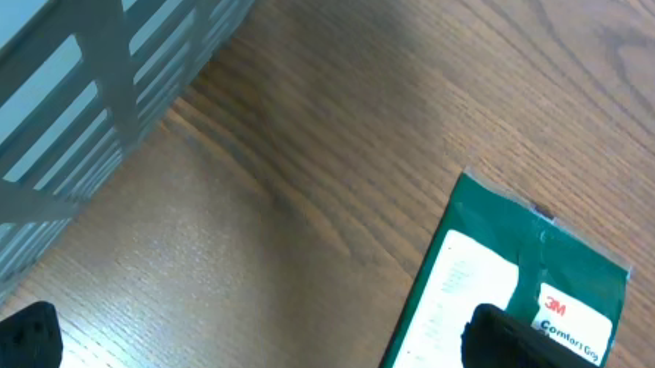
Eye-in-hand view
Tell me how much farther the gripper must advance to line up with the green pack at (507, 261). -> About 0.174 m.
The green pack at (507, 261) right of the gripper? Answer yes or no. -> yes
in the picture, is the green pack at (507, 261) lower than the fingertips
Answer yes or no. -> No.
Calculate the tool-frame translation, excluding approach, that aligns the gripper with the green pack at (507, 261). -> Right 0.161 m, down 0.119 m.
